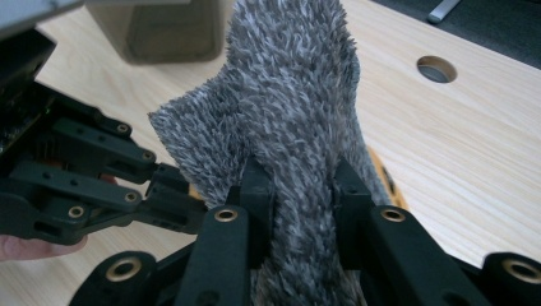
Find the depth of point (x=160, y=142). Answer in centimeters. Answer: 27.5 cm
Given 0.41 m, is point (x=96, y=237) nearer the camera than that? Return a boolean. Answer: True
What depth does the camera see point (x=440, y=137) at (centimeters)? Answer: 29.3 cm
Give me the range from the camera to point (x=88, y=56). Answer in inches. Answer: 13.1 in
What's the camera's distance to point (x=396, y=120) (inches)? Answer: 11.9 in
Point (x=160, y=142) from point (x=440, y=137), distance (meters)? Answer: 0.291 m
